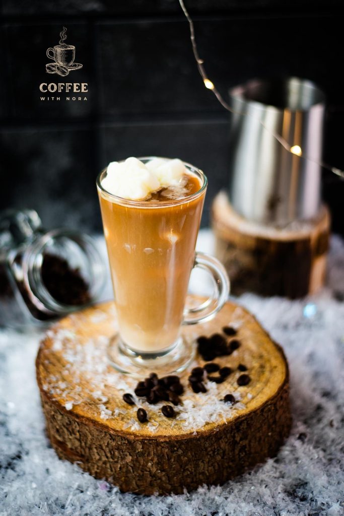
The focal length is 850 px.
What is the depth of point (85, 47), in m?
0.804
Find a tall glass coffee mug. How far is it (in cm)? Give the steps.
Location: (155, 278)
Edges: (151, 157), (158, 372)
Apparent size = √((158 - 151)² + (372 - 157)²) = 215 px
True size ≈ 14.7 cm
Distance from the camera = focal length × true size / apparent size = 850 × 14.7 / 215 = 58.1 cm
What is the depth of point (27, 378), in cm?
66.7
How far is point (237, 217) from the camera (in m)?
0.775
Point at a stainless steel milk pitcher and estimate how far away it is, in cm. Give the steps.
Location: (267, 158)
Edges: (274, 224), (278, 80)
Apparent size = √((278 - 274)² + (224 - 80)²) = 144 px
True size ≈ 12.6 cm
Distance from the camera = focal length × true size / apparent size = 850 × 12.6 / 144 = 74.4 cm
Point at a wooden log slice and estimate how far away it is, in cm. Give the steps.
Location: (162, 439)
Edges: (42, 400), (289, 416)
Apparent size = √((289 - 42)² + (416 - 400)²) = 248 px
True size ≈ 16.6 cm
Distance from the camera = focal length × true size / apparent size = 850 × 16.6 / 248 = 56.9 cm
